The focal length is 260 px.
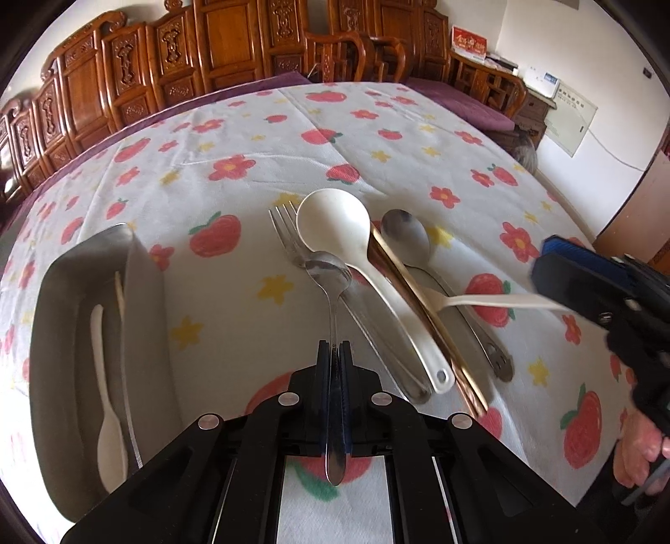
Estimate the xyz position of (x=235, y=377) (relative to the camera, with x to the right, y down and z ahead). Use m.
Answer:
(-0.062, 0.058, 0.146)

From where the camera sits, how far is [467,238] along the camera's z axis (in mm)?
217

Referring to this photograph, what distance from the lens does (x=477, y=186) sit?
10.50 inches

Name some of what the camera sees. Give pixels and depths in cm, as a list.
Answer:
- small metal spoon (328,272): 16.3 cm

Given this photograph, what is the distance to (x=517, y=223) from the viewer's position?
23.9 centimetres

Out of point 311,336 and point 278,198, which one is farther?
point 278,198

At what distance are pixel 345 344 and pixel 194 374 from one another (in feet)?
0.35

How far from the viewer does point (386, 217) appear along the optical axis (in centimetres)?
19.8

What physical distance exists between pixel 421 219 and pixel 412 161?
4.13 inches

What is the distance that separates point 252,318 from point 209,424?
107mm

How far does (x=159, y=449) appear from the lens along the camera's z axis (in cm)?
8.7

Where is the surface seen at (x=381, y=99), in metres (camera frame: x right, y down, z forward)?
(0.092, -0.367, 0.407)

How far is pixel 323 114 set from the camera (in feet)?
1.12

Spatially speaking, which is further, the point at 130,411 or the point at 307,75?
the point at 307,75

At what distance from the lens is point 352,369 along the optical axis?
0.10 metres

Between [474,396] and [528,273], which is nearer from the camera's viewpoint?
[474,396]

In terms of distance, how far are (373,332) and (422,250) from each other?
0.08 m

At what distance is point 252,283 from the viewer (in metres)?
0.18
